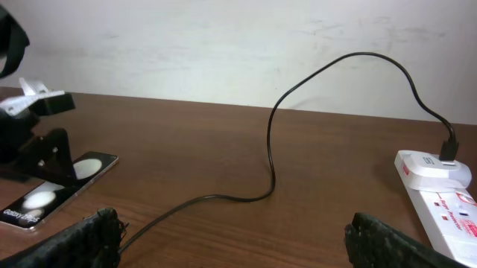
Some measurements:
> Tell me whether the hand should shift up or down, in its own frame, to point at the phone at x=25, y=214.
Down.
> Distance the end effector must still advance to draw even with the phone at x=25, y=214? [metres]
Roughly 0.170 metres.
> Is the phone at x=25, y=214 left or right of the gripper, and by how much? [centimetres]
Left by 28.1 centimetres.
